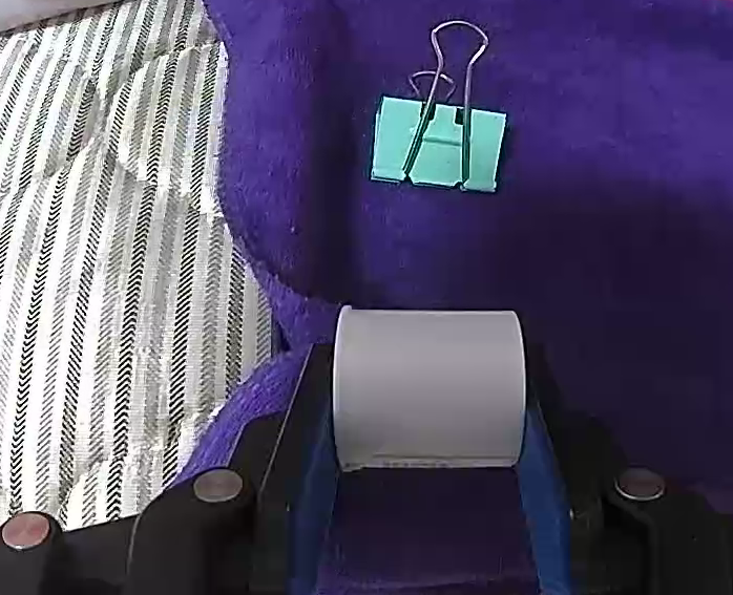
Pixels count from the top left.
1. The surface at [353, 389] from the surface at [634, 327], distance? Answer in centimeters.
12.7
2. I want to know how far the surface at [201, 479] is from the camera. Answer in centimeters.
8.5
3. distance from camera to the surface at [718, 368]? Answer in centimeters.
19.2
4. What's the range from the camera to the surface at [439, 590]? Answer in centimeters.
15.7
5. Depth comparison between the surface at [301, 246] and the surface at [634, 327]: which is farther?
surface at [634, 327]
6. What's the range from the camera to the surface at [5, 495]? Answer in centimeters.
15.7
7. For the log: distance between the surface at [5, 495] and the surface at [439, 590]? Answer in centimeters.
12.1
